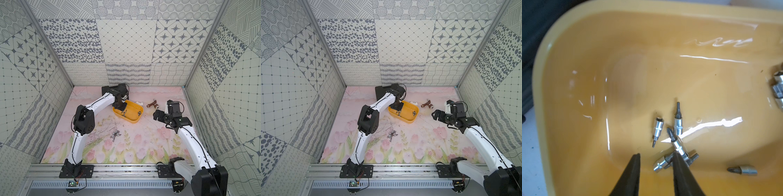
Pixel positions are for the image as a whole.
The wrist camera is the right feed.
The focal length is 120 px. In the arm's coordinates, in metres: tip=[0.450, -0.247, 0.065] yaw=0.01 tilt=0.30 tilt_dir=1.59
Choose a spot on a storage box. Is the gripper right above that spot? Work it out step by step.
Storage box: at (545, 64)
Where the gripper would land: (656, 136)
Error right in the picture ≈ -0.059 m
Error up in the picture ≈ 0.070 m
Picture right, in the arm's axes = (cos(yaw), sin(yaw)) = (cos(0.01), sin(0.01)) = (1.000, 0.010)
Picture up, in the arm's axes = (-sin(yaw), cos(yaw)) = (-0.010, 1.000)
Move = error right * picture right + error up * picture up = -0.059 * (1.000, 0.010) + 0.070 * (-0.010, 1.000) = (-0.060, 0.069) m
New position = tip + move = (0.450, -0.247) + (-0.060, 0.069) = (0.390, -0.178) m
Distance to move = sqrt((-0.060)^2 + 0.069^2) = 0.091 m
Lined up (within 0.02 m)? 0.091 >= 0.02, so no
